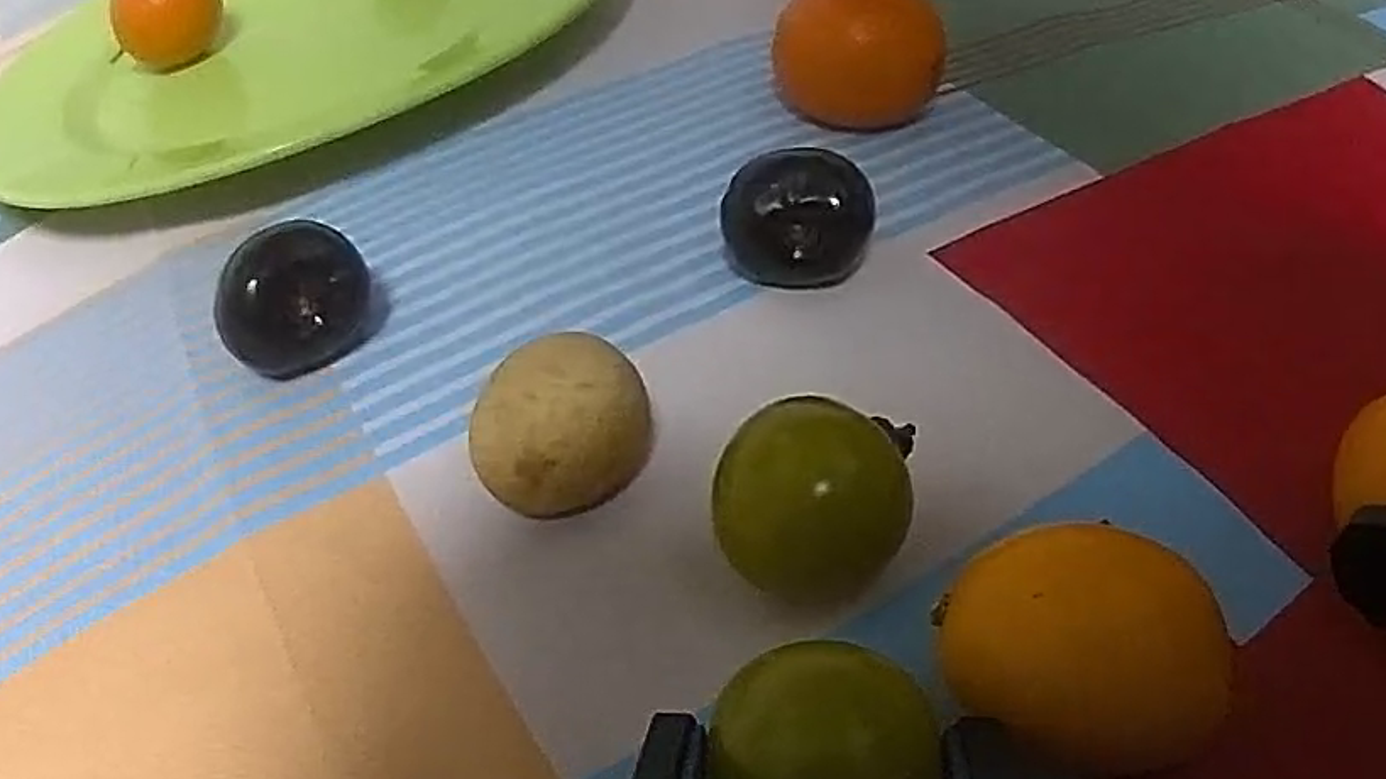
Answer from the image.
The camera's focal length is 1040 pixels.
<question>Were the green round fruit at [823, 774] and the larger yellow-orange fruit at [1085, 647] swapped, would the camera then see the green round fruit at [823, 774] to the left or right of the larger yellow-orange fruit at [1085, 647]?</question>
<answer>right</answer>
<question>Dragging a cursor across the photo from the right edge to the left edge, which would it pass first, the green round fruit at [823, 774] or the larger yellow-orange fruit at [1085, 647]?</question>
<answer>the larger yellow-orange fruit</answer>
